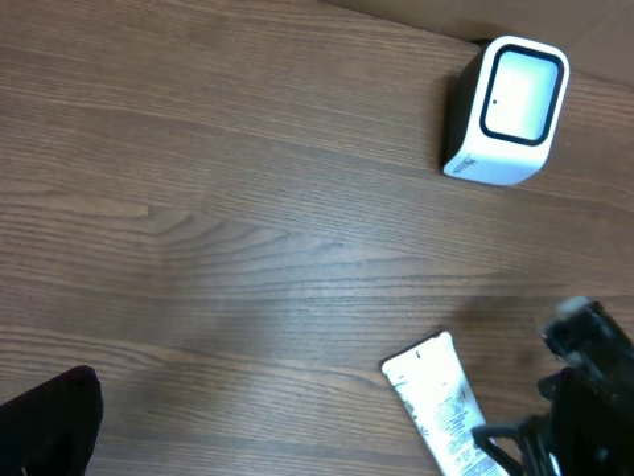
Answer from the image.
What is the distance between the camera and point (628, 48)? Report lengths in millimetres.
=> ~459mm.
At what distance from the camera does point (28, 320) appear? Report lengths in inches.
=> ~14.4in.
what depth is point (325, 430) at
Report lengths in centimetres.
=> ~39.8cm.
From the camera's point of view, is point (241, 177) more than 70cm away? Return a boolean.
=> False
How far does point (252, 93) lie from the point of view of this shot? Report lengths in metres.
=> ~0.433m.
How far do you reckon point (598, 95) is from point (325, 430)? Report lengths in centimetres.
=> ~49.7cm.
